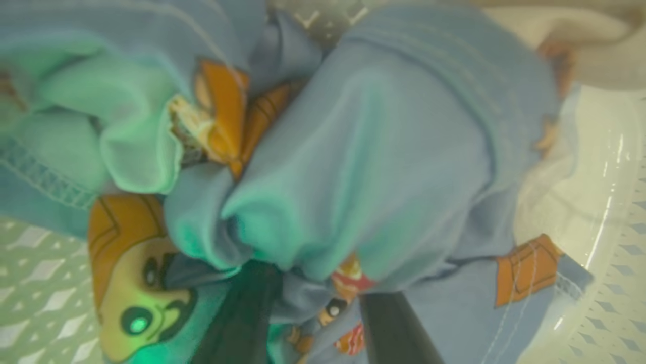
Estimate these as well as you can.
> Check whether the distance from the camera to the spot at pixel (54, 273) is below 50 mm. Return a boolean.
False
